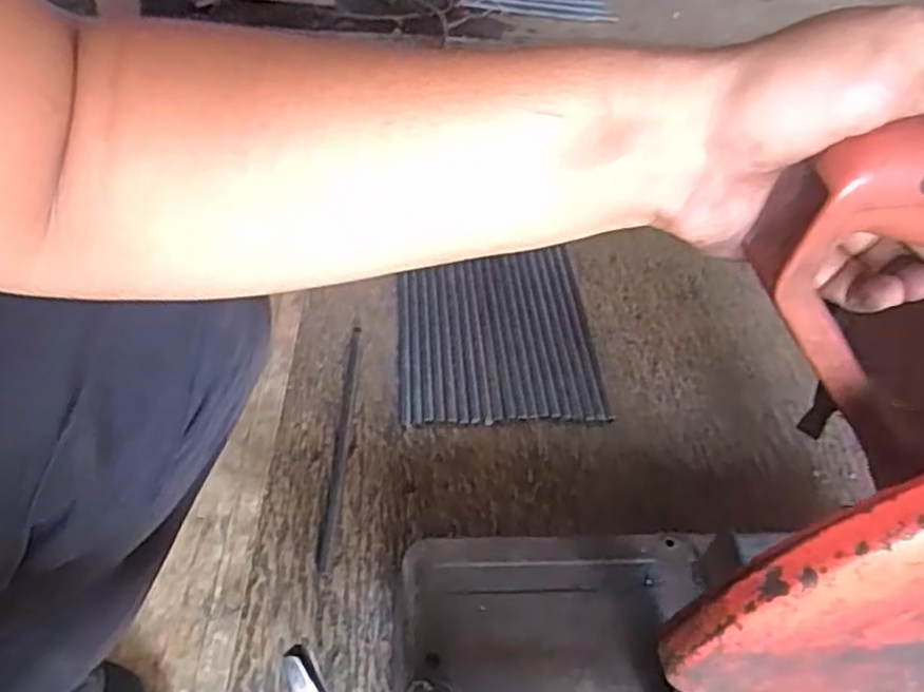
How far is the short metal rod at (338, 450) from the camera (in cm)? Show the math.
Edge pixels: (359, 327), (320, 575)
Real size ≈ 25.4 cm
Size in the image = sqrt((359 - 320)^2 + (575 - 327)^2) = 251 px
Focal length ≈ 770 px
Depth = focal length * real size / size in the image = 770 * 25.4 / 251 = 77.9 cm
